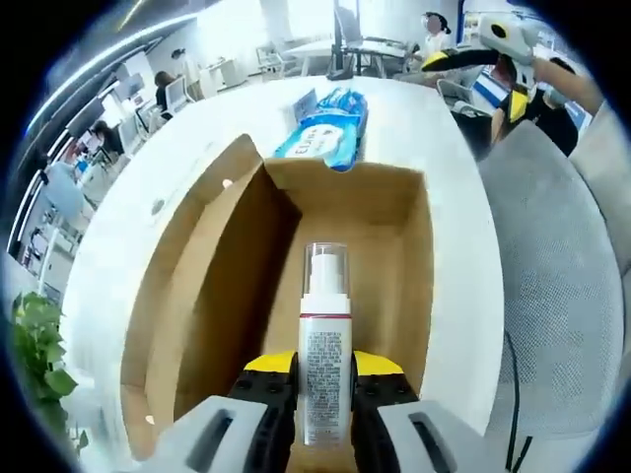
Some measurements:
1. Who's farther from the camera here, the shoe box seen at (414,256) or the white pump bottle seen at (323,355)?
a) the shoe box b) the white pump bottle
a
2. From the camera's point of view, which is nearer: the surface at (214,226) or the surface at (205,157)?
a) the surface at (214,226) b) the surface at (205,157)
a
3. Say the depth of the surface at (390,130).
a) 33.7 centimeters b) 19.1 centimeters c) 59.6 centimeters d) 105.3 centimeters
a
